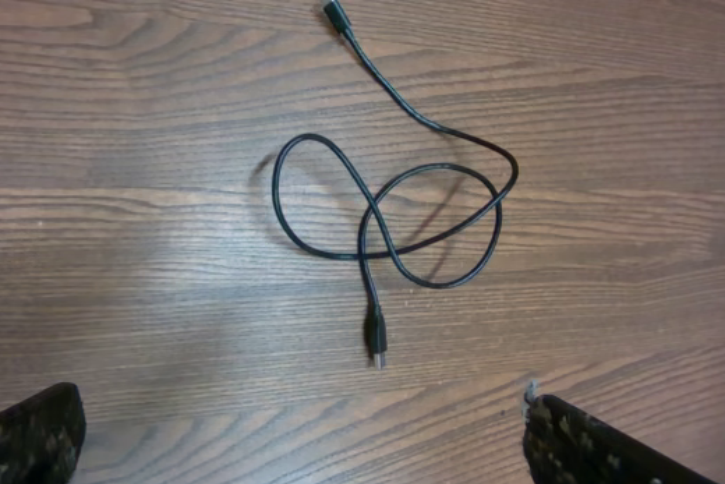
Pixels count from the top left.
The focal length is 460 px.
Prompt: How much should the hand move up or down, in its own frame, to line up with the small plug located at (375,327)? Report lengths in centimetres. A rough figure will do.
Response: down: 14

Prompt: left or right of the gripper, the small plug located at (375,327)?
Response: right

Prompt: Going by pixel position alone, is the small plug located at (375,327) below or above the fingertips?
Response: above

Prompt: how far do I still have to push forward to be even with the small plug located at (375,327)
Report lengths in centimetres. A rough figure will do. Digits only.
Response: 22

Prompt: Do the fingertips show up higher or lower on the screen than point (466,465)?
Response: higher

